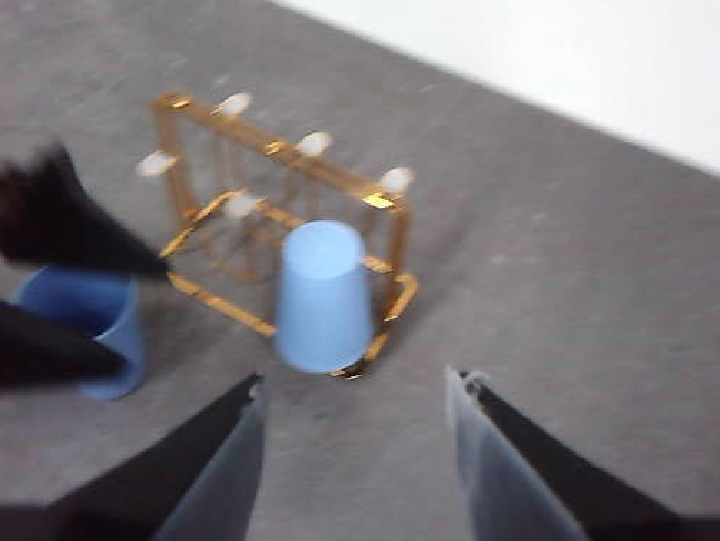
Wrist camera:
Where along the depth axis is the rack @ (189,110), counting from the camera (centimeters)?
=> It's roughly 51.3 centimeters from the lens.
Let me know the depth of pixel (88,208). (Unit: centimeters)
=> I'd say 29.8 centimeters.
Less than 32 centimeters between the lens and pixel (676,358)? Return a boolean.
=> false
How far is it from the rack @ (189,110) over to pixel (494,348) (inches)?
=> It comes to 13.4 inches.
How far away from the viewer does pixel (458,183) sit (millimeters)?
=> Roughly 726 millimeters from the viewpoint.
